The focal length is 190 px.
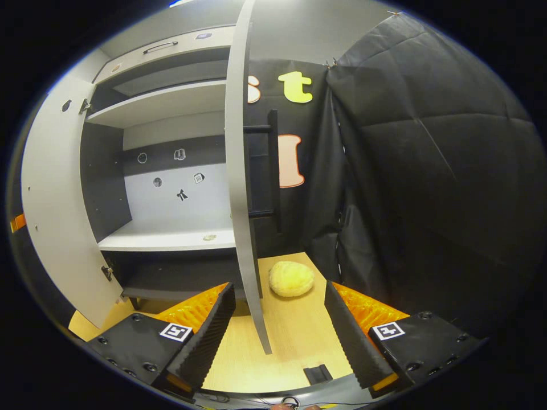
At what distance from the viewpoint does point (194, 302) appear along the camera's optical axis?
0.101m

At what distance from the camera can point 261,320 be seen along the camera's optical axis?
0.634 feet

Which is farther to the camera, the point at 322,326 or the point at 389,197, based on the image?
the point at 389,197

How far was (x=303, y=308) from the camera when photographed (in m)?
0.462

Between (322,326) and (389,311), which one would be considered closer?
(389,311)

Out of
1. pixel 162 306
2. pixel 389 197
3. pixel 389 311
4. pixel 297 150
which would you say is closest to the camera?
pixel 389 311

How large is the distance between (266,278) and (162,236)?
419 mm

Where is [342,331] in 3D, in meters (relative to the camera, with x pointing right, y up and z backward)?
(0.042, -0.090, -0.082)

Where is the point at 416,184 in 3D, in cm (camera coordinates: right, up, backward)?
(43.3, 7.4, -42.5)

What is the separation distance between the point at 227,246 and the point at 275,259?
1.542ft

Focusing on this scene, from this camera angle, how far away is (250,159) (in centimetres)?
76.7

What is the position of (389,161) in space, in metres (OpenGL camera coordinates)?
(0.401, 0.175, -0.523)

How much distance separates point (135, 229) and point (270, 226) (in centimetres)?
57.7

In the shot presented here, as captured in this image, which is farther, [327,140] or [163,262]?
[327,140]

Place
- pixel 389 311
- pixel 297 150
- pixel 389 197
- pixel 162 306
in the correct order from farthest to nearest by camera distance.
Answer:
pixel 297 150, pixel 389 197, pixel 162 306, pixel 389 311

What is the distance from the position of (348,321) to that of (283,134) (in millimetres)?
848

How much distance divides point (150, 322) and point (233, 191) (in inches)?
4.33

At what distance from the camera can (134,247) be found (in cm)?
30.5

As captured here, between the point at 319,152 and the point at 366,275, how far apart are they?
0.726 meters

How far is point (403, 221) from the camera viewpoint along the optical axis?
1.686ft

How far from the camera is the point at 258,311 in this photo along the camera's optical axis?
0.181 metres

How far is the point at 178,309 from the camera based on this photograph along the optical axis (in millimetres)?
86

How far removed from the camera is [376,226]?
0.689 meters
